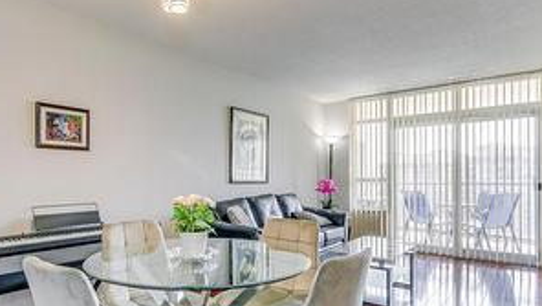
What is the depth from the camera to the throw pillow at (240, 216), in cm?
446.1
